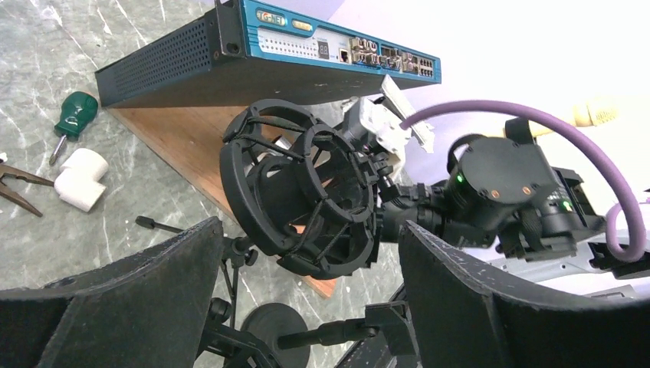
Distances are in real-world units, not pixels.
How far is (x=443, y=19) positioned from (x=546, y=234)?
69.7cm

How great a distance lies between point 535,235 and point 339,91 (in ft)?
1.18

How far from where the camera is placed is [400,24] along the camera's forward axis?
2.839ft

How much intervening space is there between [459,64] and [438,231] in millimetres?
657

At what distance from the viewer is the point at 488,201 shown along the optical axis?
0.23 m

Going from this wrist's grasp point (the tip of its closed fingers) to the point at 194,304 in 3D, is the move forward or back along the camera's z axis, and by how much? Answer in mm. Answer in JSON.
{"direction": "back", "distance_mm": 34}

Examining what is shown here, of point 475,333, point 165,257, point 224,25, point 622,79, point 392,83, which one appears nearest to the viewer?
point 475,333

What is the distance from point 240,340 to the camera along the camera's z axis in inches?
8.18

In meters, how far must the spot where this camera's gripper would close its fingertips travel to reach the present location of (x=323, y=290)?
0.42

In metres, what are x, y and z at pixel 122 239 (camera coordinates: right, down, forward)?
(-0.239, 0.063, 0.388)

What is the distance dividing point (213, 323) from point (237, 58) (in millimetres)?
184

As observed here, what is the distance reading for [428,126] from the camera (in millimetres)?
443

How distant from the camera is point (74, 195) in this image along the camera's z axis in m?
0.35

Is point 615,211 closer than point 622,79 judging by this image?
Yes

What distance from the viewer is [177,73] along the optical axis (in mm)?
304

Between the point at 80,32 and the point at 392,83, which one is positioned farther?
the point at 80,32

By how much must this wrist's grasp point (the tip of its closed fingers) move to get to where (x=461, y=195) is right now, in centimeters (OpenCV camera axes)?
(11.1, -1.1, 10.2)

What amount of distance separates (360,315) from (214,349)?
0.42 meters

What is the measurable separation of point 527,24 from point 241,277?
77.7 cm

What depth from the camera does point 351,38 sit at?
1.164 feet

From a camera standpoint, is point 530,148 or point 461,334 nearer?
point 461,334

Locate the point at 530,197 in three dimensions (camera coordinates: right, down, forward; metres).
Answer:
(0.147, 0.008, 0.234)

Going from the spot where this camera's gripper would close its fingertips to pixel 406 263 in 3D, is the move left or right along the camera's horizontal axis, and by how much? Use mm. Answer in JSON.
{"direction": "right", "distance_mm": 39}

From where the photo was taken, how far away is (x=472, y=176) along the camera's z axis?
0.24m

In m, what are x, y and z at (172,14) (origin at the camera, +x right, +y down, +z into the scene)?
(-0.275, -0.309, 0.593)

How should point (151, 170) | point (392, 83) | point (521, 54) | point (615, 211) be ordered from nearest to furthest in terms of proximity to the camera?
point (615, 211), point (392, 83), point (151, 170), point (521, 54)

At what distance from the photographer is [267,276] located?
1.629 ft
